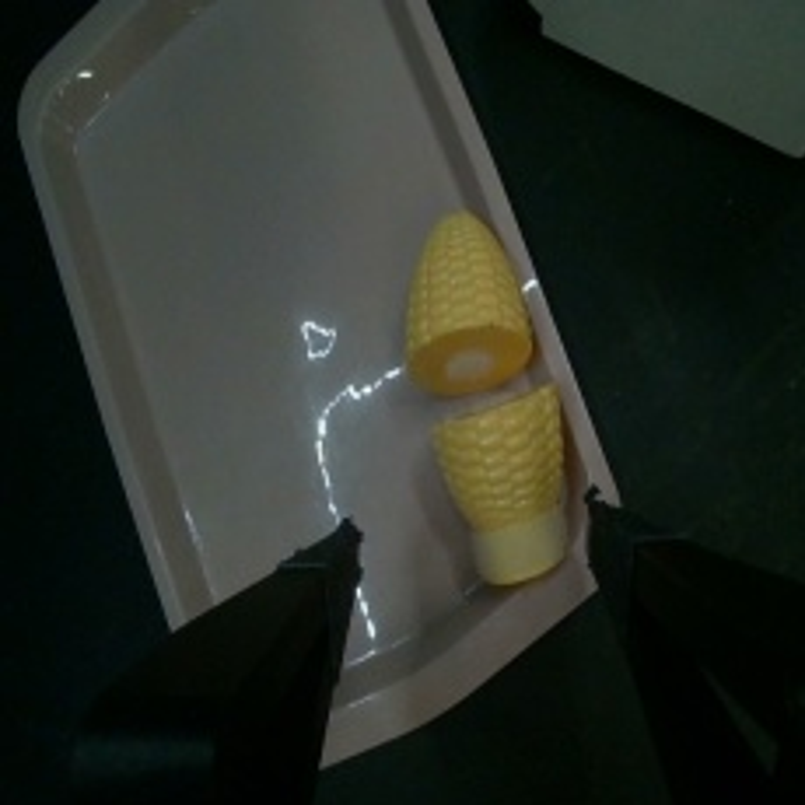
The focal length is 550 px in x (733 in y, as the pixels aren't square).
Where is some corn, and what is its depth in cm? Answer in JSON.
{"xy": [502, 460], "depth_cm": 15.3}
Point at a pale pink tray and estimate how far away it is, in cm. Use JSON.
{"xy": [211, 316], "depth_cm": 20.1}
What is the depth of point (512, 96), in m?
0.188
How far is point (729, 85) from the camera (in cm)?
16.0
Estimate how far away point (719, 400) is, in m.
0.175
